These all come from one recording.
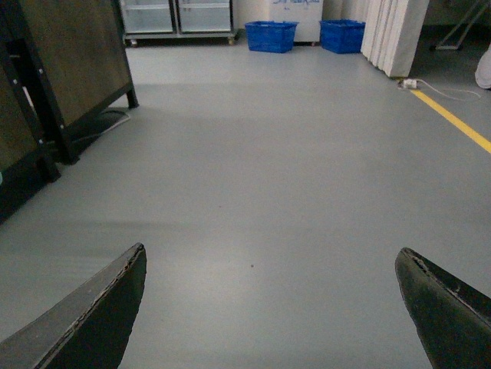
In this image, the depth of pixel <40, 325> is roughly 6.5 centimetres.
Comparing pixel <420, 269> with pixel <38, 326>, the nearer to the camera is pixel <38, 326>.
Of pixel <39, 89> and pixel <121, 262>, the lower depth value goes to pixel <121, 262>.
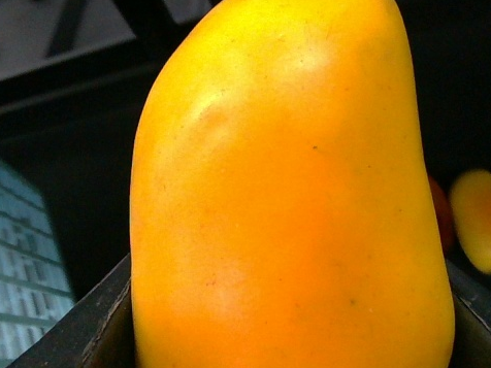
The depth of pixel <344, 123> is 6.5 centimetres.
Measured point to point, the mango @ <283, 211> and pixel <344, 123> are 1.7 centimetres apart.
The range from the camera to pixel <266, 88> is 6.6 centimetres.
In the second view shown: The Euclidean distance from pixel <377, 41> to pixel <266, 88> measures 2.2 centimetres.
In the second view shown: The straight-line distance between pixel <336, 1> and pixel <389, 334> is 5.6 centimetres.
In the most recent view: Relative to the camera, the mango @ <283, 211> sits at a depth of 6.4 centimetres.
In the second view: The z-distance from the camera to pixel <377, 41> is 7.0 centimetres.
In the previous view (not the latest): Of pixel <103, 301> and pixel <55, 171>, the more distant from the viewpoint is pixel <55, 171>.
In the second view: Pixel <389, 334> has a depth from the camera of 6.4 centimetres.
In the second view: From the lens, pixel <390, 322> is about 6.4 centimetres away.
